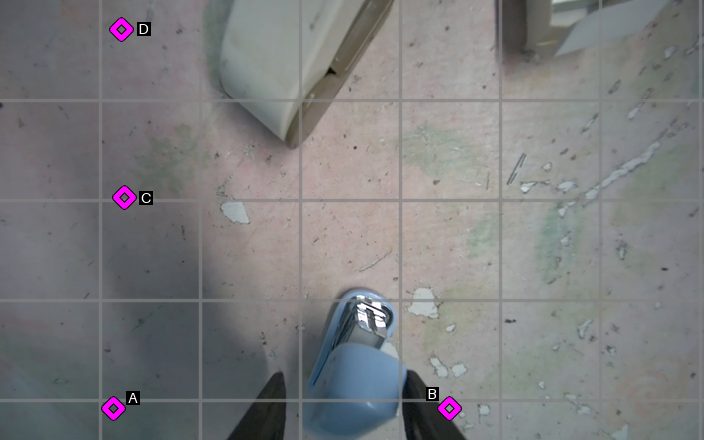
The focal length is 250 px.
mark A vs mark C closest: mark C
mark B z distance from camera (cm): 13.5
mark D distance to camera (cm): 9.0
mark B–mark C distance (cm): 18.7
